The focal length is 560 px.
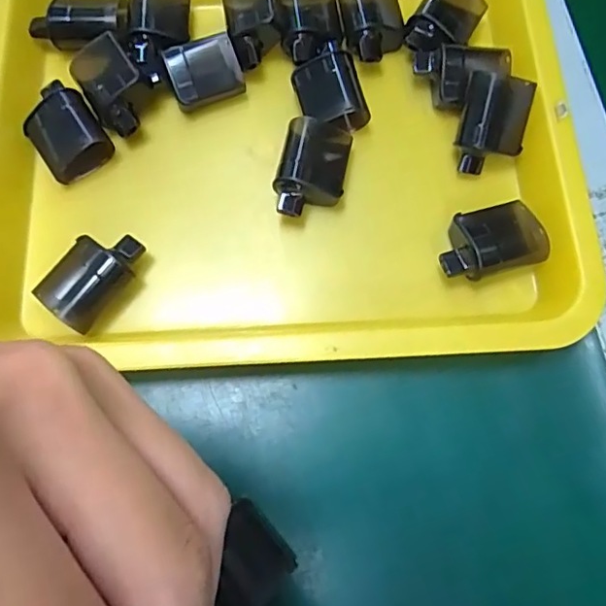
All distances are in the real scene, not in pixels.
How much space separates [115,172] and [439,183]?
0.192 meters

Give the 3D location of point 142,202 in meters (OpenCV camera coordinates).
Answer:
(-0.095, -0.059, 0.325)

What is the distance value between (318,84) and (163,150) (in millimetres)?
100

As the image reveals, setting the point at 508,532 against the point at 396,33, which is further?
the point at 396,33

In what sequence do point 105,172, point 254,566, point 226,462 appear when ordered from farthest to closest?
1. point 105,172
2. point 226,462
3. point 254,566

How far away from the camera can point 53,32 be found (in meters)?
0.331

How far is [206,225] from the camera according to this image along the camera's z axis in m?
0.324

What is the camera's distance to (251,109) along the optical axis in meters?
0.334

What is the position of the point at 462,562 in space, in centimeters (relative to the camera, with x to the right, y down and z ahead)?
(8.1, 13.1, 28.7)

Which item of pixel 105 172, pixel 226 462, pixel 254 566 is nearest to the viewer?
pixel 254 566

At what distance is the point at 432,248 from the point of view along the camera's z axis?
315 mm

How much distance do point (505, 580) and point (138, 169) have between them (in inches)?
11.68

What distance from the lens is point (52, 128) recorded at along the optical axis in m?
0.314

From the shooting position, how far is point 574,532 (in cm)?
28.0

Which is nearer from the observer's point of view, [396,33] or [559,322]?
[559,322]

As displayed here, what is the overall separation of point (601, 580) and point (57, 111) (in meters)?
0.373

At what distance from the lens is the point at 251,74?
0.336 meters

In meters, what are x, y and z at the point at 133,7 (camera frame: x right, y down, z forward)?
(-0.107, -0.187, 0.343)

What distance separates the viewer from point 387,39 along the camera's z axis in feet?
1.105

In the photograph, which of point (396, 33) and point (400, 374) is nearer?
point (400, 374)

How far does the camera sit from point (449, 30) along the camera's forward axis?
33.1 cm

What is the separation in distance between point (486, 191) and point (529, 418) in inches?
5.03

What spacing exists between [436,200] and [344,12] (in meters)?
0.142
